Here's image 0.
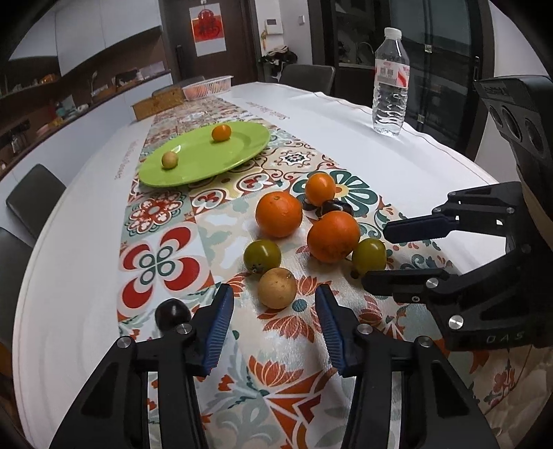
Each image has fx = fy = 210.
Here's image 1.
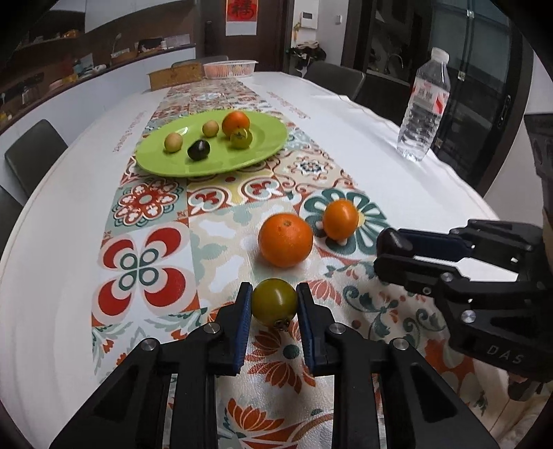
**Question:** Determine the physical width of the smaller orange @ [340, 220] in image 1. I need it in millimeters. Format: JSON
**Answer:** {"answer_mm": 29}

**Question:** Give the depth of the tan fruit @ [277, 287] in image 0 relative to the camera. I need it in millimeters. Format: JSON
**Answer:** {"answer_mm": 125}

